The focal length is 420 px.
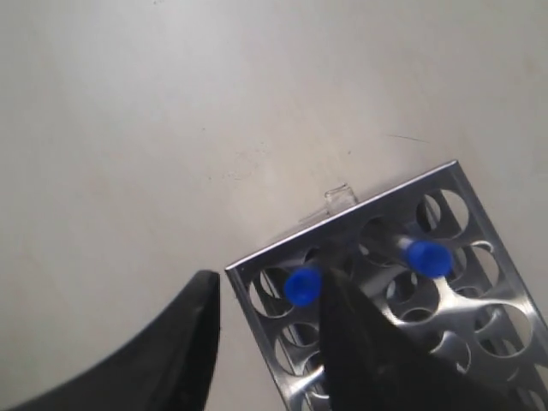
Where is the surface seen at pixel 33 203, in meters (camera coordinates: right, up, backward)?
(-0.158, -0.011, -0.282)

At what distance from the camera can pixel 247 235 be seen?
0.869ft

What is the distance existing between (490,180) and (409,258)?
5.24 inches

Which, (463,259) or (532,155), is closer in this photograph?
(463,259)

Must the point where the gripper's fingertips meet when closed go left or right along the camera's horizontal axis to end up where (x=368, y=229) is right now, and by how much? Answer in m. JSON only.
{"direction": "right", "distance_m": 0.040}

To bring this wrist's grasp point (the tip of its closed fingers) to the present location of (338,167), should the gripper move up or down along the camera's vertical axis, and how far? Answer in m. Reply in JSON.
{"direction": "up", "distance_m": 0.044}

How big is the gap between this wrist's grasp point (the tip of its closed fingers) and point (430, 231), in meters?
0.086

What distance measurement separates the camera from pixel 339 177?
26.2 cm

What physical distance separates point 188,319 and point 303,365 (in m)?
0.107

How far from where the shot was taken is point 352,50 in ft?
0.880

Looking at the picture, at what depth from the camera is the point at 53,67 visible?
0.289m

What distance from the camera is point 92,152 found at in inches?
11.05

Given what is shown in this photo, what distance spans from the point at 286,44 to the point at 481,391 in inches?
9.54

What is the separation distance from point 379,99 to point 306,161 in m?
0.060

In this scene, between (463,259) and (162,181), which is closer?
(463,259)

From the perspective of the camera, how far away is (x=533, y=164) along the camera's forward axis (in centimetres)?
25.1

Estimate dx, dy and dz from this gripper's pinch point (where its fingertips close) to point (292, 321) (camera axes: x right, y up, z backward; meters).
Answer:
(0.009, -0.024, -0.055)

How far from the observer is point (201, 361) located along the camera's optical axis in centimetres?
9.3

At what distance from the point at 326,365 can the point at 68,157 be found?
0.782 ft

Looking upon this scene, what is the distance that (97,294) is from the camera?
272 millimetres

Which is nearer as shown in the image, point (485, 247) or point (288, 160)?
point (485, 247)

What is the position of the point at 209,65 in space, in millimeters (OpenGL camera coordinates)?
(-42, 80, -278)

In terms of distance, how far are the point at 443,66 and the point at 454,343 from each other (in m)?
0.167

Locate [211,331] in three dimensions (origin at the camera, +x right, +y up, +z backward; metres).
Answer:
(-0.015, -0.035, -0.103)

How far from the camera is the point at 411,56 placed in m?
0.264
